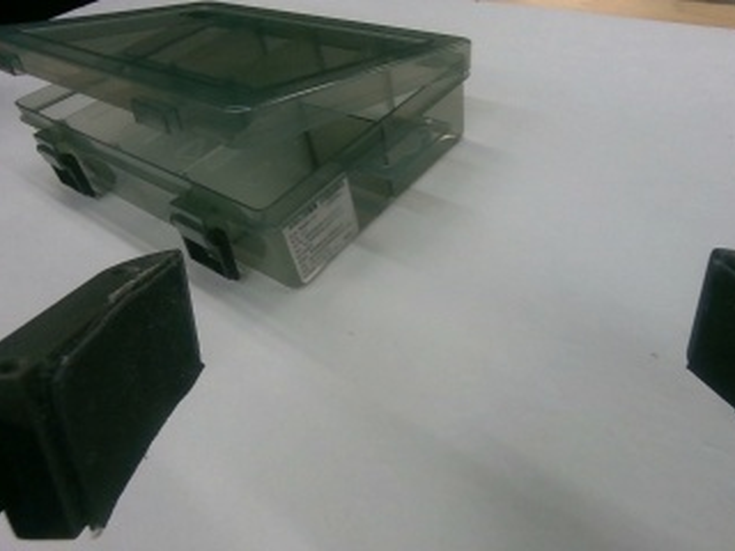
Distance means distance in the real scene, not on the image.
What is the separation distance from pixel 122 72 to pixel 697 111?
26.3 cm

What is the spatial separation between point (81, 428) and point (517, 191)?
0.193 metres

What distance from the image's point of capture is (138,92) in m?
0.196

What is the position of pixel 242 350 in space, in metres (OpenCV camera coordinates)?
(-0.044, 0.026, 0.180)

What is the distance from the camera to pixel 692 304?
16.0cm

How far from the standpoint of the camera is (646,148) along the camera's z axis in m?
0.224

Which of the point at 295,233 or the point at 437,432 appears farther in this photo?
the point at 295,233

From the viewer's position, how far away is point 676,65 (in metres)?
0.272

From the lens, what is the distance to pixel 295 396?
0.163 metres

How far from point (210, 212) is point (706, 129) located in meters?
0.227

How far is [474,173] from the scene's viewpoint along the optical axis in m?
0.234

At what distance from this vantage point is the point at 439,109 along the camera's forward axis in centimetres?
22.1

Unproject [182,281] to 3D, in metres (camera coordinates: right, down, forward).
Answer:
(-0.032, 0.001, 0.090)

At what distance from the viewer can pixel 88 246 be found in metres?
0.241

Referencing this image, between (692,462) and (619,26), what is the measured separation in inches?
12.00

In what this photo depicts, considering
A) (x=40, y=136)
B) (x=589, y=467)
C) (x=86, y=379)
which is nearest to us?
(x=86, y=379)

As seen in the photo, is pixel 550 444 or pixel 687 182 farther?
pixel 687 182

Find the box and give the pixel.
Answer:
(230, 92)
